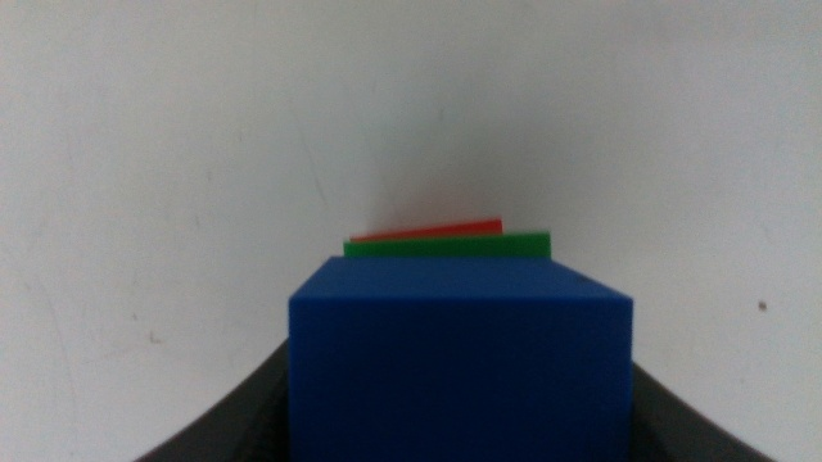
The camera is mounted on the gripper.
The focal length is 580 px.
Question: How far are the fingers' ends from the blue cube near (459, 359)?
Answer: ~0.021 m

